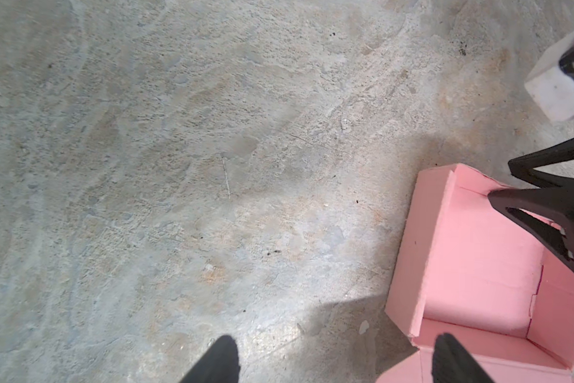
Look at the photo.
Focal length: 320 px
Question: Along the approach direction, how far must the gripper still advance to reach the box at (484, 258) (inches)? Leave out the unit.
Answer: 5.7

Question: Relative to the hand, does the box at (484, 258) fall on the left or right?
Answer: right

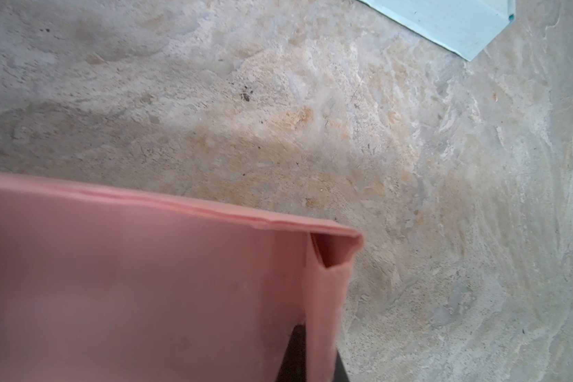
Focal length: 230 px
Question: Along the approach direction, how far must the gripper still advance to reach the blue box at (435, 14) (inches)? Leave out the unit.
Answer: 7.9

Question: Relative to the hand, does the blue box at (435, 14) fall on the left or right?
Answer: right

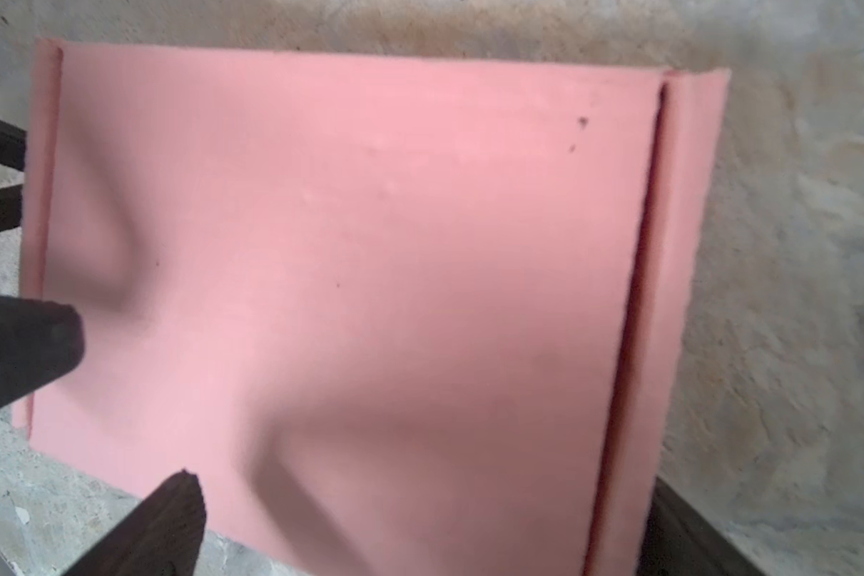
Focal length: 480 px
Question: Along the approach direction, how far must the gripper still advance to reach the lid at (374, 249) (inches)? Leave out the unit.
Answer: 0.8

